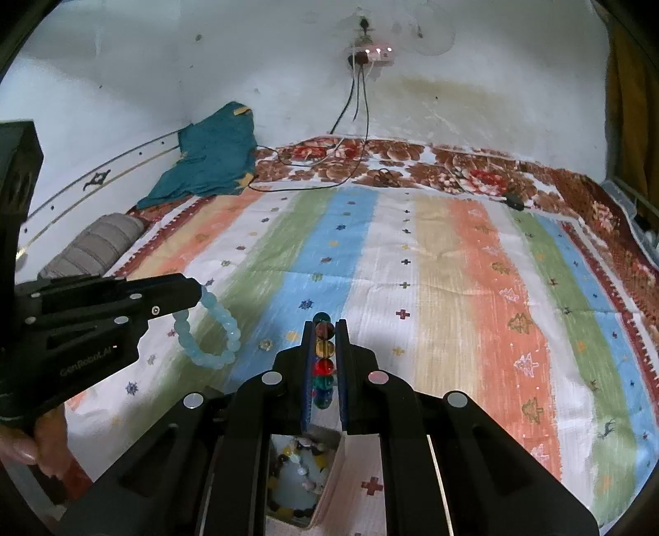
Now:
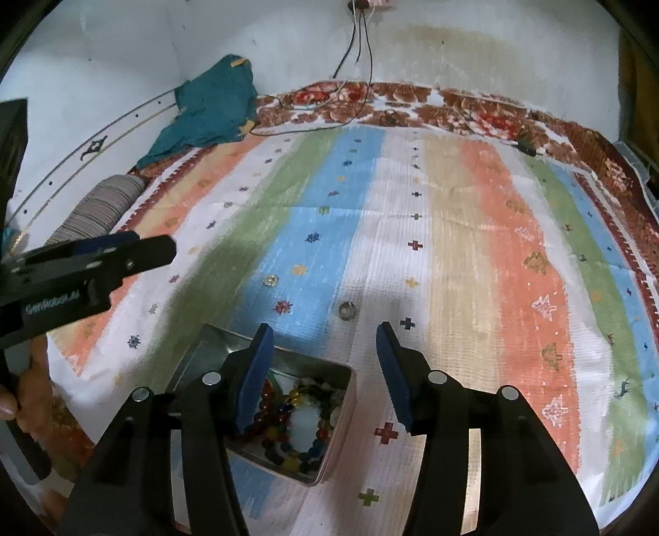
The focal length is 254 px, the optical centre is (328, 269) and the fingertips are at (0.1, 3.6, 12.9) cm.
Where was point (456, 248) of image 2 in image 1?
[442, 316]
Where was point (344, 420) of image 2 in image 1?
[334, 476]
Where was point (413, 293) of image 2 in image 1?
[399, 361]
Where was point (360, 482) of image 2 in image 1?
[348, 529]
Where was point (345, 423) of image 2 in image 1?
[334, 478]
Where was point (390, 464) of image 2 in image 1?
[376, 512]
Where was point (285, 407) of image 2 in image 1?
[280, 463]
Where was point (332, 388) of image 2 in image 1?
[325, 448]
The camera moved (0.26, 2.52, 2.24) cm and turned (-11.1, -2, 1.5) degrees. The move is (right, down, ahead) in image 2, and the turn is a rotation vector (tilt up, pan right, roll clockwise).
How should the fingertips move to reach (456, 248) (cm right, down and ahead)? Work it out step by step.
In image 1: (442, 316)
Lens distortion: too large to triangulate
Depth by eye ≈ 30.7 cm
Right of the camera ≈ 17.1 cm
Down from the camera ≈ -2.8 cm
From the fingertips = (right, down, depth) − fingertips = (17.1, -2.8, 30.7) − (0.1, 3.6, 12.9) = (17.0, -6.4, 17.8) cm
Between the fingers? no
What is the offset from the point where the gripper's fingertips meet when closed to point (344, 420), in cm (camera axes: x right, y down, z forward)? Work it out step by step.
In image 1: (334, 476)
Lens distortion: too large to triangulate
Depth by eye ≈ 15.6 cm
Right of the camera ≈ 1.1 cm
Down from the camera ≈ 10.6 cm
From the fingertips = (right, down, depth) − fingertips = (1.1, 10.6, 15.6) − (0.1, 3.6, 12.9) = (1.0, 7.0, 2.7) cm
Between the fingers? no
